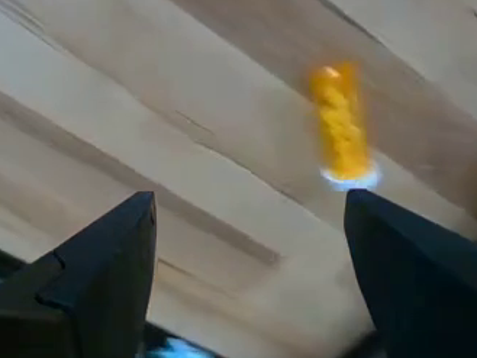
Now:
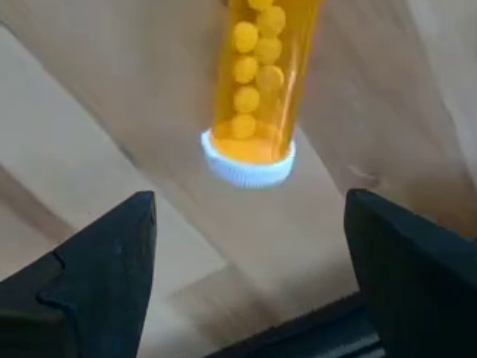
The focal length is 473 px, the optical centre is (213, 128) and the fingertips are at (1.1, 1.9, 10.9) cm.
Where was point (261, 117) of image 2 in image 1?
[355, 153]
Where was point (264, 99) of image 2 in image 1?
[353, 144]
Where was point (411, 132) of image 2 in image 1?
[453, 134]
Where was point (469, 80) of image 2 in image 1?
[474, 94]
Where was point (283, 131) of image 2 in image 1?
[366, 157]
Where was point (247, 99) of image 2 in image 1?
[344, 146]
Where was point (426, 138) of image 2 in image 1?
[469, 135]
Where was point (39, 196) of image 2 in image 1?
[243, 231]
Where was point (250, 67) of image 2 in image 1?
[340, 130]
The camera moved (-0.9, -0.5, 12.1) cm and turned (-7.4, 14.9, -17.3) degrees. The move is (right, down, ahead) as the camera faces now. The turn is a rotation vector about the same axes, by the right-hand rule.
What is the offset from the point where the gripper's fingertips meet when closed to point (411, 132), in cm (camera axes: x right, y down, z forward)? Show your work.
Same point in image 1: (453, 134)
Lens distortion: small
With the camera's turn undone = (453, 134) rotated by (7.4, -14.9, 17.3) degrees = (312, 123)
Disparity in x = 312 - 411 = -99 px
Pixels from centre = 312 - 213 = 99 px
Depth = (focal length × move right - pixels from centre × move ahead) / disparity = (473 × (-0.9) - 99 × 12.1) / (-99) = (-425.7 - 1197.9) / (-99) = -1623.6 / (-99) = 16.4 cm
Right of the camera = (x - centre x) × depth / focal length = (411 - 213) × 16.4 / 473 = 6.9 cm
Down from the camera = (y - centre y) × depth / focal length = (132 - 128) × 16.4 / 473 = 0.1 cm
Offset = (right, down, depth) - fingertips = (6.9, 0.1, 16.4) - (1.1, 1.9, 10.9) = (5.8, -1.8, 5.5) cm
If I closed now, would that point be between the fingertips? no
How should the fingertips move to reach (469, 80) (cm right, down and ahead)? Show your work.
Same point in image 1: (474, 94)
Lens distortion: small
With the camera's turn undone = (474, 94) rotated by (7.4, -14.9, 17.3) degrees = (341, 94)
Disparity in x = 341 - 469 = -128 px
Pixels from centre = 341 - 213 = 128 px
Depth = (focal length × move right - pixels from centre × move ahead) / disparity = (473 × (-0.9) - 128 × 12.1) / (-128) = (-425.7 - 1548.8) / (-128) = -1974.5 / (-128) = 15.4 cm
Right of the camera = (x - centre x) × depth / focal length = (469 - 213) × 15.4 / 473 = 8.3 cm
Down from the camera = (y - centre y) × depth / focal length = (80 - 128) × 15.4 / 473 = -1.6 cm
Offset = (right, down, depth) - fingertips = (8.3, -1.6, 15.4) - (1.1, 1.9, 10.9) = (7.2, -3.5, 4.5) cm
If I closed now, would that point be between the fingertips? no
